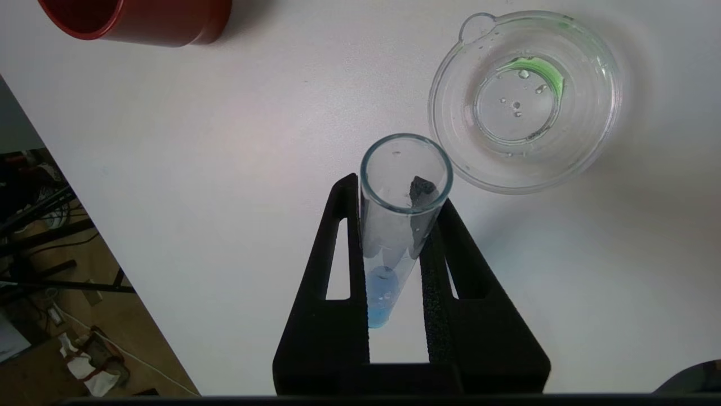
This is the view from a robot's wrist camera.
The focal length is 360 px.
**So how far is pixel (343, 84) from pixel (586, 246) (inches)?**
approx 7.5 inches

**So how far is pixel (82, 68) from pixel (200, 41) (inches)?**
approx 6.6 inches

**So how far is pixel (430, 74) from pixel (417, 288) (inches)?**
approx 6.0 inches

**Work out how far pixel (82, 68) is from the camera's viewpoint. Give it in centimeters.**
Looks like 34.7 centimeters.

